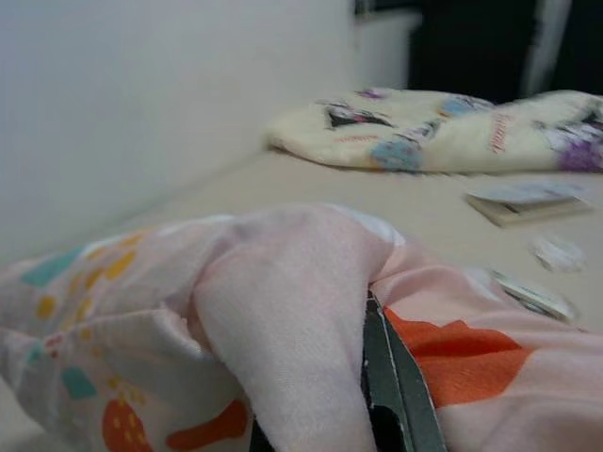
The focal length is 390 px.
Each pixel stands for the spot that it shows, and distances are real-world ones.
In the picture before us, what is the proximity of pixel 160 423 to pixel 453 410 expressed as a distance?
80 mm

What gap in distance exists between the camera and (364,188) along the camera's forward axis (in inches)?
38.55

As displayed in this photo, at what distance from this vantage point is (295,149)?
1.17 m

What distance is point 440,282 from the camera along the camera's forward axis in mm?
130

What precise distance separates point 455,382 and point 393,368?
0.071 feet

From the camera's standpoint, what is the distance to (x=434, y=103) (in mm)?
1392

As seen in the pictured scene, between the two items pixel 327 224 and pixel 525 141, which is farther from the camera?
pixel 525 141

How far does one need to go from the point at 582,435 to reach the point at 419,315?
0.161 ft

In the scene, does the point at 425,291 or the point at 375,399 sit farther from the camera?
the point at 425,291

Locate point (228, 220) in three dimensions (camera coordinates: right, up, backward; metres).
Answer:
(-0.023, 0.001, -0.116)

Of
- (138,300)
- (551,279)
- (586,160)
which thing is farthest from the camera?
(586,160)

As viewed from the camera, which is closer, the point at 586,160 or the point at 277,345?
the point at 277,345

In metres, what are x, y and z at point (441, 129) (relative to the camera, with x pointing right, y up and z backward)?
(0.363, 0.252, -1.002)

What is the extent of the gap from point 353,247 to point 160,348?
0.181 feet

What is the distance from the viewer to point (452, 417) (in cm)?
7.7

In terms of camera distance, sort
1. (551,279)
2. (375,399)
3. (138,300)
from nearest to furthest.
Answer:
(375,399), (138,300), (551,279)

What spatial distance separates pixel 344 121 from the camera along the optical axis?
4.179ft

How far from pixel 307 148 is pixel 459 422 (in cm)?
110.1

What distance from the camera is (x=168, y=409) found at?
10.4 cm

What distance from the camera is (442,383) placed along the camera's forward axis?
0.278 feet

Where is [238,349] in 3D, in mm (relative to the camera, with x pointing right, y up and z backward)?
(-12, -23, -72)

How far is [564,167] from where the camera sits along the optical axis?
0.96 metres

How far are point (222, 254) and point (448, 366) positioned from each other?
0.06m
